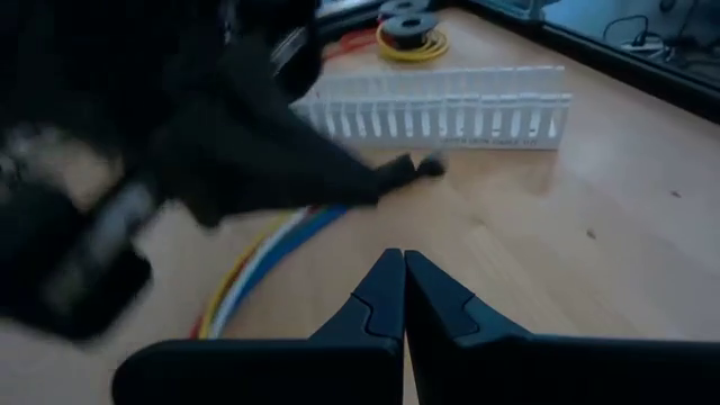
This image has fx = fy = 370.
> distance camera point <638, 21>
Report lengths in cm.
201.4 cm
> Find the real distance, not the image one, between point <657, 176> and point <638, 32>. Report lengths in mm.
2283 mm
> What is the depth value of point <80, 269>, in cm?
10.7 cm
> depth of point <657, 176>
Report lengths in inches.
10.3 in
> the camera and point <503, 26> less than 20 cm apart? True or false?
false
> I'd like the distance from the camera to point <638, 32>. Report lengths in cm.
193.1 cm
